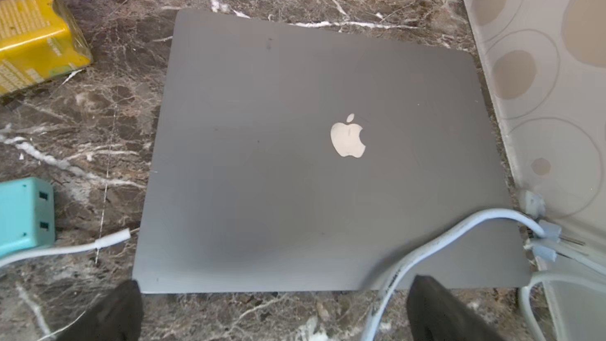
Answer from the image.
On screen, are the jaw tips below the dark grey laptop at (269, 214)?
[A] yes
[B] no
[A] yes
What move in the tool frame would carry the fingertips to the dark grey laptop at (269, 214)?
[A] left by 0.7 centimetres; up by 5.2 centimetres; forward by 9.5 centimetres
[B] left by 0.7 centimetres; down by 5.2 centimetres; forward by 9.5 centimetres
[B] left by 0.7 centimetres; down by 5.2 centimetres; forward by 9.5 centimetres
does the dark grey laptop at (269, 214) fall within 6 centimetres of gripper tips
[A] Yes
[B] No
[B] No
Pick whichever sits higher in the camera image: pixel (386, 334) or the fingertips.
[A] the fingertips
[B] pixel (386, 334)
[A] the fingertips
